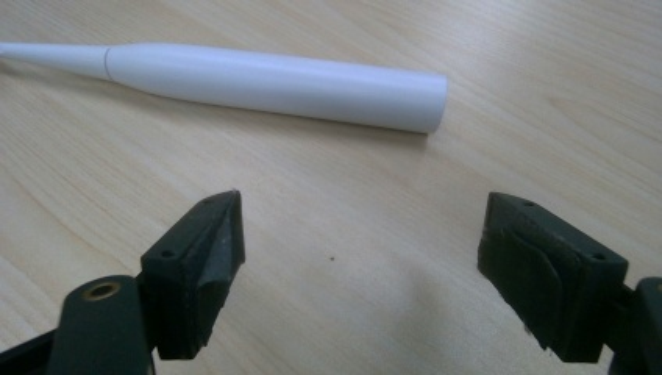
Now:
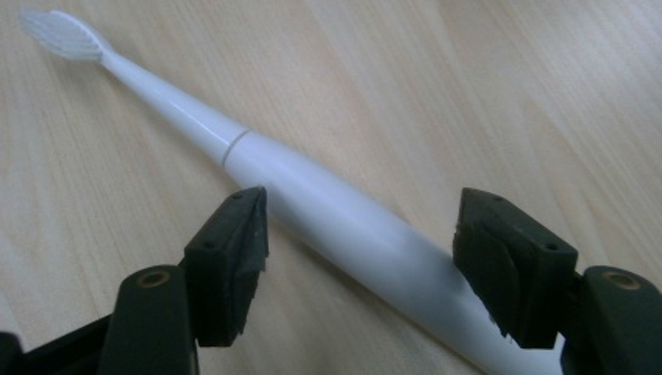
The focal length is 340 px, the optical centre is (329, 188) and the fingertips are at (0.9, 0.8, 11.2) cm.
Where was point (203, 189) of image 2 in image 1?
[109, 111]
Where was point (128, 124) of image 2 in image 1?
[33, 93]
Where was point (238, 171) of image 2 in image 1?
[124, 78]
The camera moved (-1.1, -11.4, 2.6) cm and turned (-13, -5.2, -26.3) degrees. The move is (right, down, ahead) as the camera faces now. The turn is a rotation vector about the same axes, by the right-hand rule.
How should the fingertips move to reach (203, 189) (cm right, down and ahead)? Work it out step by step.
Match in image 1: (109, 111)
Lens distortion: small
Without the rotation = (109, 111) rotated by (13, 5.2, 26.3) degrees = (205, -59)
Shift in y = -59 - 189 = -248 px
Pixels from centre = -59 - 188 = -247 px
Depth = (focal length · move down - pixels from centre · move ahead) / shift = (340 · (-11.4) - (-247) · 2.6) / (-248) = (-3876 - (-642.2)) / (-248) = -3233.8 / (-248) = 13.0 cm
Right of the camera = (x - centre x) · depth / focal length = (203 - 329) · 13.0 / 340 = -4.8 cm
Down from the camera = (y - centre y) · depth / focal length = (189 - 188) · 13.0 / 340 = 0.0 cm
Offset = (right, down, depth) - fingertips = (-4.8, 0.0, 13.0) - (0.9, 0.8, 11.2) = (-5.7, -0.8, 1.8) cm
Between the fingers? no
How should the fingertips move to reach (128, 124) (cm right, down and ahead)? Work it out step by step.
Match in image 1: (33, 93)
Lens distortion: small
Without the rotation = (33, 93) rotated by (13, 5.2, 26.3) degrees = (140, -114)
Shift in y = -114 - 124 = -238 px
Pixels from centre = -114 - 188 = -302 px
Depth = (focal length · move down - pixels from centre · move ahead) / shift = (340 · (-11.4) - (-302) · 2.6) / (-238) = (-3876 - (-785.2)) / (-238) = -3090.8 / (-238) = 13.0 cm
Right of the camera = (x - centre x) · depth / focal length = (128 - 329) · 13.0 / 340 = -7.7 cm
Down from the camera = (y - centre y) · depth / focal length = (124 - 188) · 13.0 / 340 = -2.4 cm
Offset = (right, down, depth) - fingertips = (-7.7, -2.4, 13.0) - (0.9, 0.8, 11.2) = (-8.6, -3.2, 1.8) cm
Between the fingers? no
